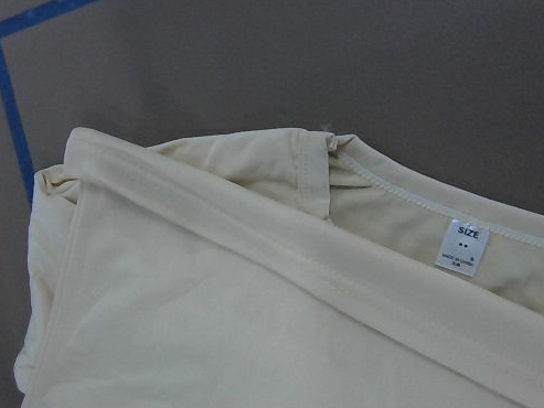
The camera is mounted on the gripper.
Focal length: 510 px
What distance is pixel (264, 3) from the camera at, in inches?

I'd estimate 10.9 inches.

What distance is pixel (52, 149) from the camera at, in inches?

Around 12.9 inches.

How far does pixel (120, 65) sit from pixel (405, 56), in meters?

Looks like 0.165 meters.

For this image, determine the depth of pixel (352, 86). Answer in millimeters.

Depth: 270 millimeters.

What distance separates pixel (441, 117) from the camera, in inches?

It's 10.2 inches away.

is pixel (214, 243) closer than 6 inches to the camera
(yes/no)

no

